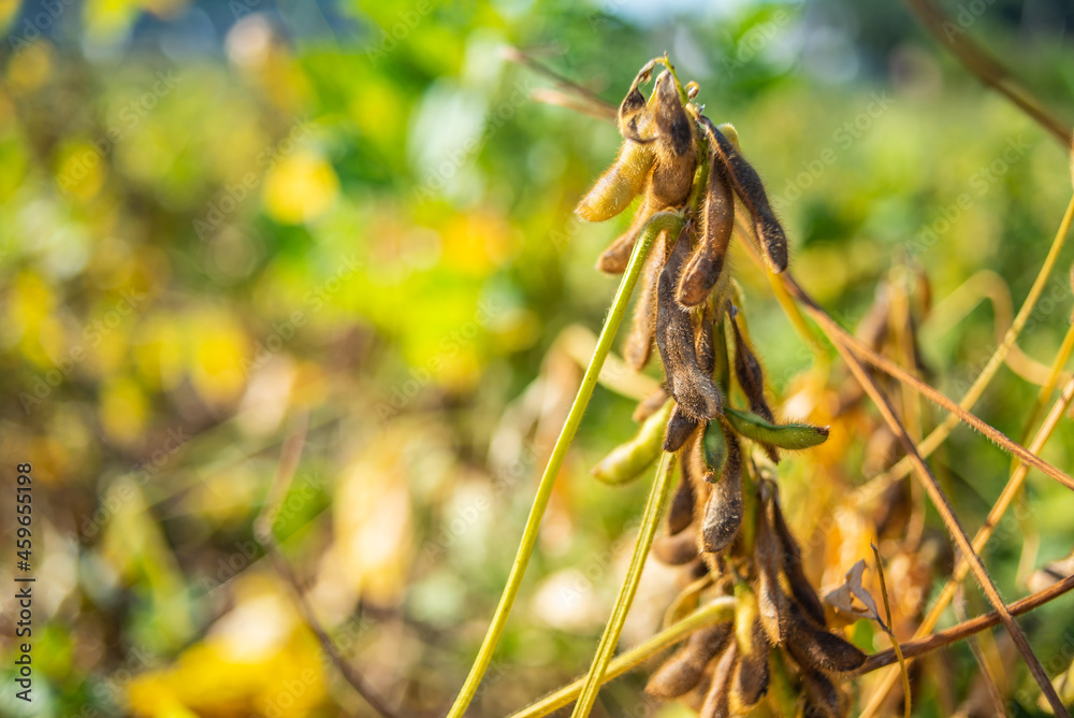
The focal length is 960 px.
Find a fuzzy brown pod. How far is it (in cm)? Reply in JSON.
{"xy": [682, 344], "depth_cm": 25.5}
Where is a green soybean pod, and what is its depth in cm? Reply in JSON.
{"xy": [775, 431], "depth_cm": 25.3}
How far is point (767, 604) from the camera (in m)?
0.267
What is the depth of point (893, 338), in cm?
36.7
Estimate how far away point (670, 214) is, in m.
0.260
